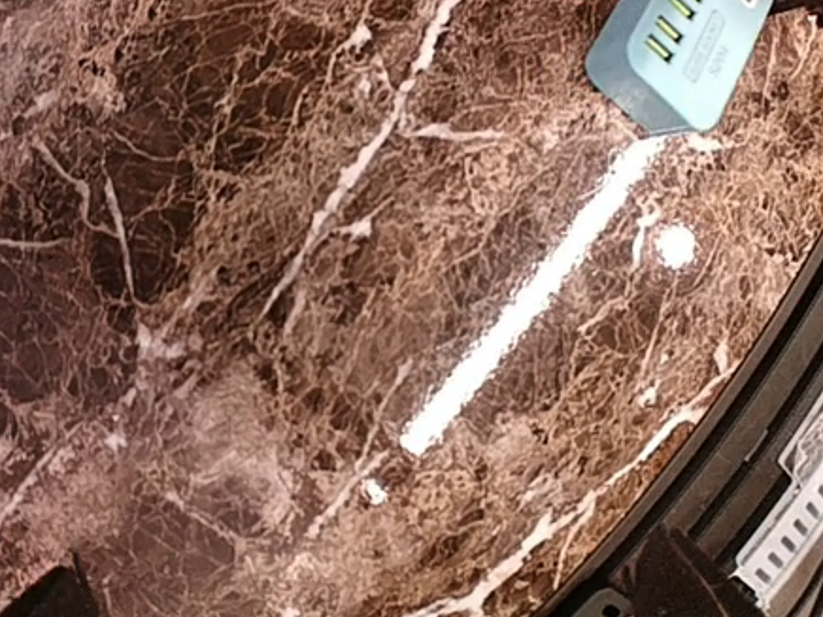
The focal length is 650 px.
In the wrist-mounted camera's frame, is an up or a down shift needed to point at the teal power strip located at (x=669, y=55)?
up

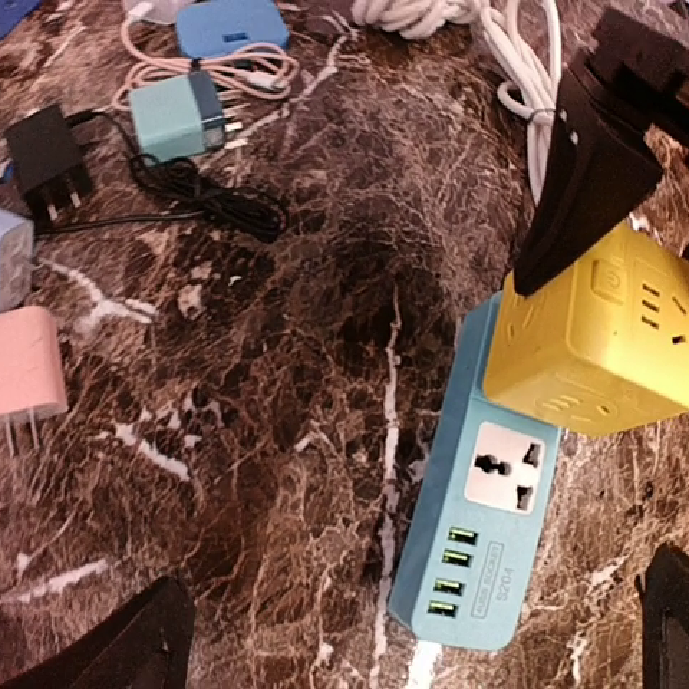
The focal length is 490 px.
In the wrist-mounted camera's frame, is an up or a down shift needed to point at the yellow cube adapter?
up

